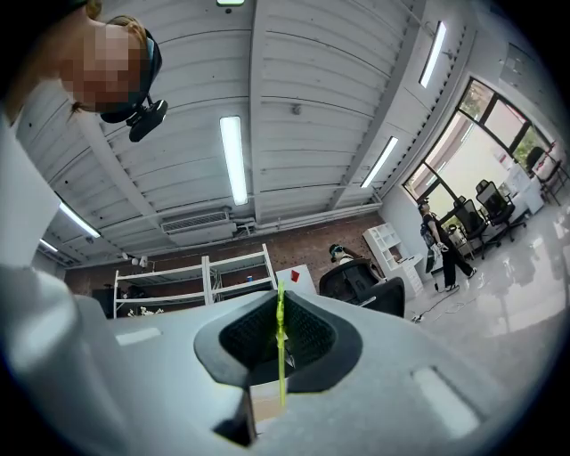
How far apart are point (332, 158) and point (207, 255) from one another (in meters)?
3.046

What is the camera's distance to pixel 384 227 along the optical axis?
3.158 meters

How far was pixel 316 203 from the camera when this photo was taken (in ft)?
10.456

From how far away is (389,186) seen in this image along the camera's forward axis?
3.193 metres

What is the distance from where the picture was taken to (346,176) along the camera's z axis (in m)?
2.581

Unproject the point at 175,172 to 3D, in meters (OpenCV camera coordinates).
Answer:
(-1.483, -0.738, 1.497)

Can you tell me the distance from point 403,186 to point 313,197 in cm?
282.3

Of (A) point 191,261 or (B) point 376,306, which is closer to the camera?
(B) point 376,306

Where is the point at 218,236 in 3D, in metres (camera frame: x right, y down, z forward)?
(-1.301, 0.219, 2.556)

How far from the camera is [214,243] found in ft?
8.548

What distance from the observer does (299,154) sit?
1.924 m

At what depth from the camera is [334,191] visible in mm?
2975

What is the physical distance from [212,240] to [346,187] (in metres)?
3.044

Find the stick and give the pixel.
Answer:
(279, 343)

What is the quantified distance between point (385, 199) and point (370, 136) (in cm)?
254.9

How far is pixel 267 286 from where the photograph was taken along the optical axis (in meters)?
2.319

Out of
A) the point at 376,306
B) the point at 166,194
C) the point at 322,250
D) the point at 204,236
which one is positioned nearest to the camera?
the point at 376,306

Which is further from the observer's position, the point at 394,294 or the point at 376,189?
the point at 376,189
